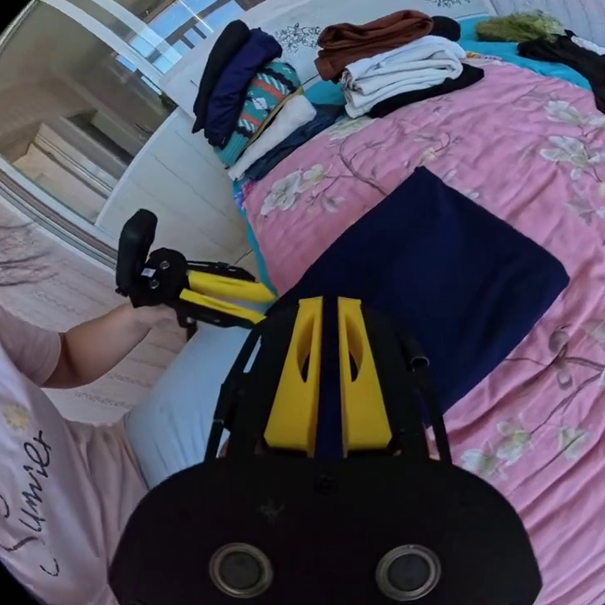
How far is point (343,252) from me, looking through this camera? Approximately 32.9 cm.
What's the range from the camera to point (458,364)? 19.6 cm or so.
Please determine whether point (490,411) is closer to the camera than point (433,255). yes
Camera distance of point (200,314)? Around 23.6 cm.
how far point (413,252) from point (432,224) About 4.7 cm.
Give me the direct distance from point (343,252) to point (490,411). About 27.4 cm, straight-line.
